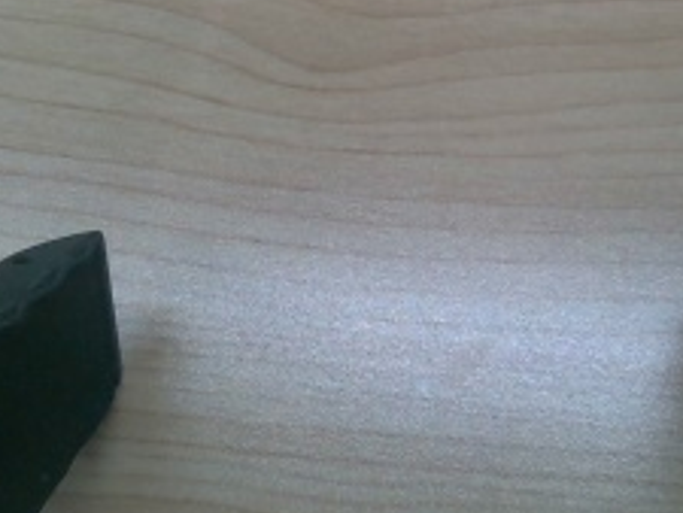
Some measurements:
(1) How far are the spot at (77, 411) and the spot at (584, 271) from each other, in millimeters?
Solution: 76 millimeters
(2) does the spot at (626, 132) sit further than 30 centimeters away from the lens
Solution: no
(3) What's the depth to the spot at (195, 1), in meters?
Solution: 0.130 meters
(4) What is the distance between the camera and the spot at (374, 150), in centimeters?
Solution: 11.6 centimeters
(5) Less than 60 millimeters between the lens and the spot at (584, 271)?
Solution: no
